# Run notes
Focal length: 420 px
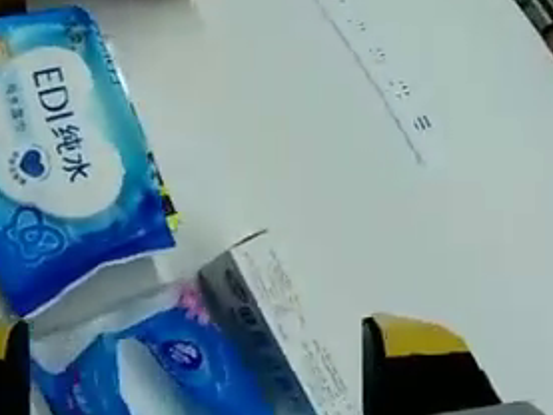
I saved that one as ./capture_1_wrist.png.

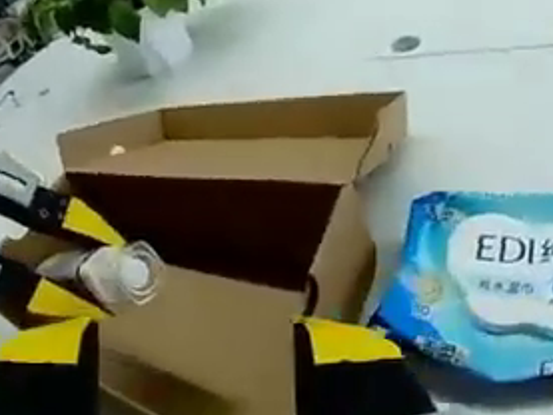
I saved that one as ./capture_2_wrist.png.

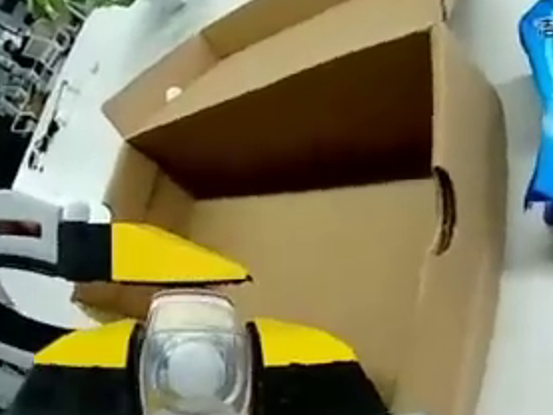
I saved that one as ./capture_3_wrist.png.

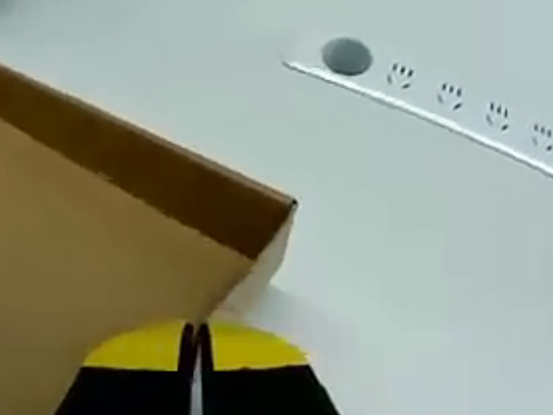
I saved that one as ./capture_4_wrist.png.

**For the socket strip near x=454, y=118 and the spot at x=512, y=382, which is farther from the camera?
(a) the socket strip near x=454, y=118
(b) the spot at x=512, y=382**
a

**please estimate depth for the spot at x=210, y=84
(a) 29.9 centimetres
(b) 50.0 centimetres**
a

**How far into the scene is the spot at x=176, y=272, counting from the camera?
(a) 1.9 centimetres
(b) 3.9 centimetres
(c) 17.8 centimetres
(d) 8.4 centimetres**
c

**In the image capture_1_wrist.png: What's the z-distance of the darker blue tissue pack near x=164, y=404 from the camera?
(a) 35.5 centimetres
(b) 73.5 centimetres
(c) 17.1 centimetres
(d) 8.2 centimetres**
c

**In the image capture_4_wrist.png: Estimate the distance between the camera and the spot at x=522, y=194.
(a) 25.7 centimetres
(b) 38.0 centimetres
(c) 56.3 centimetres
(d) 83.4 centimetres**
a

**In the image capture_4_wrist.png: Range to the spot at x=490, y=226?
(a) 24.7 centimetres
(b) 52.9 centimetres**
a

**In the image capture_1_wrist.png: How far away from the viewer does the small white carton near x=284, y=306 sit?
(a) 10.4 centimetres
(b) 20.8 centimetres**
b

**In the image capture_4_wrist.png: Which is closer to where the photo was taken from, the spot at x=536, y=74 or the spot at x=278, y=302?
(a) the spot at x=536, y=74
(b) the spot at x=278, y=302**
b

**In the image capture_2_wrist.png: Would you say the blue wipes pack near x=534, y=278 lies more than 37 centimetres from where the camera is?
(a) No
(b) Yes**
a

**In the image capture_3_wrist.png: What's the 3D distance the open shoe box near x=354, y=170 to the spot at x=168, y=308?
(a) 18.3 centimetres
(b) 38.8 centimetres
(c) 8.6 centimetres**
a

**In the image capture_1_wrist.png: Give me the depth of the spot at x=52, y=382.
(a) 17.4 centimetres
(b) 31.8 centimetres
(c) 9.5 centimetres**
a

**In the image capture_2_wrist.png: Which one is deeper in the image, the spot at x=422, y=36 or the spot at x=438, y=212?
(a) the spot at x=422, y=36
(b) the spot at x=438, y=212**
a

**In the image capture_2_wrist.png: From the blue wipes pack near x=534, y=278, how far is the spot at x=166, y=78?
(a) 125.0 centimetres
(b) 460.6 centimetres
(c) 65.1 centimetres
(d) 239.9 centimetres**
c

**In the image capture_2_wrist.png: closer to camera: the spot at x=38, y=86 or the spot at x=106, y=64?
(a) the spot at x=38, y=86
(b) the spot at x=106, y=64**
b

